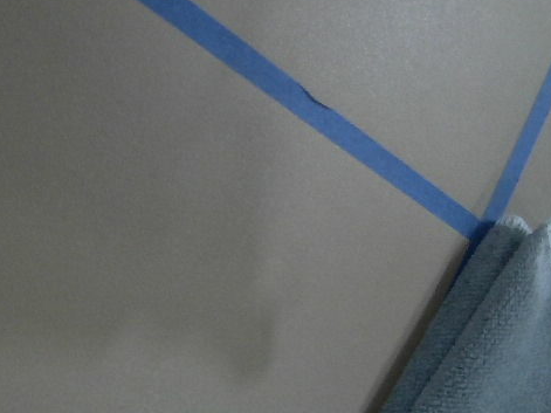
Question: What distance separates the towel at (548, 392) from the camera? In mm, please.
Answer: 227

Question: Does the surface at (544, 117) lie beyond 400 mm of the camera?
Answer: no

